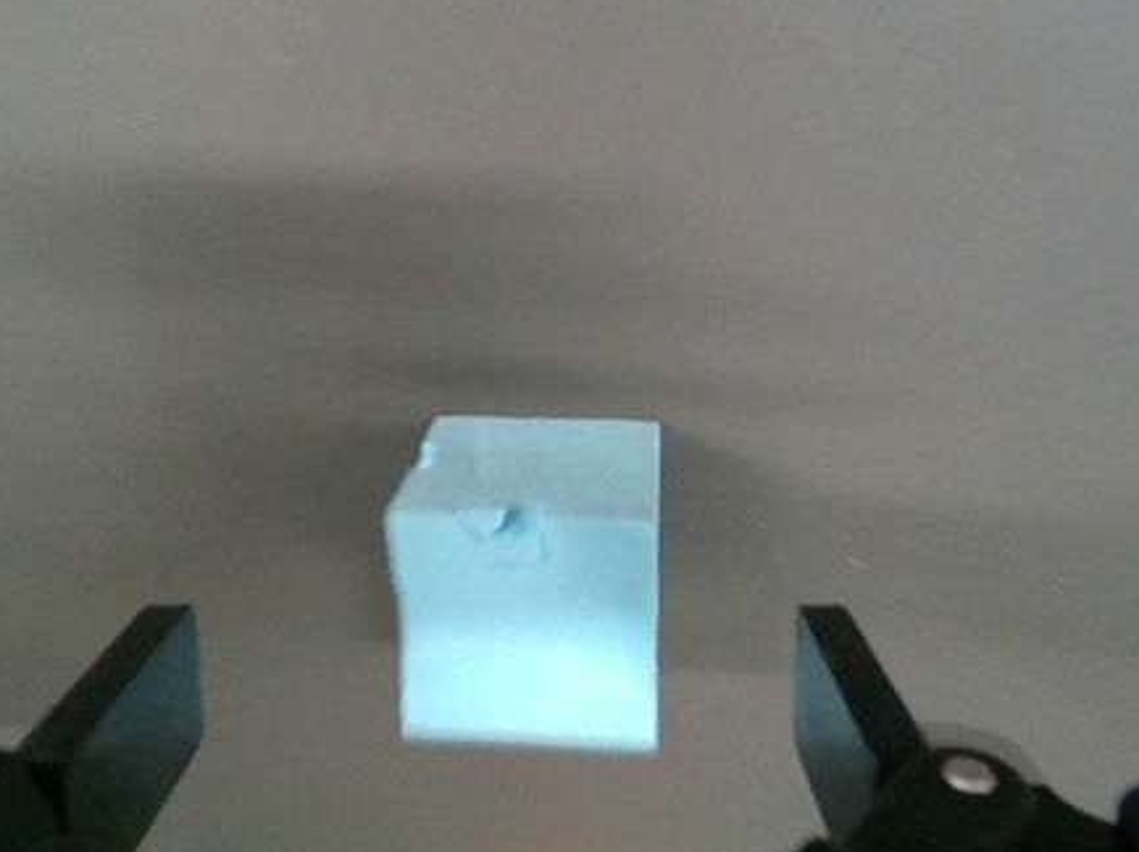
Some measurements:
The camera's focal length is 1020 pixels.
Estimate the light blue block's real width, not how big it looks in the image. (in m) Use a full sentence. Width-wise, the light blue block comes in at 0.057 m.
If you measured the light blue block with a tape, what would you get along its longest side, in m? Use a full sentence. At its longest, the light blue block measures roughly 0.081 m.
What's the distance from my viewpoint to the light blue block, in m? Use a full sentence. Seen from the camera, the light blue block lies at a depth of 0.223 m.
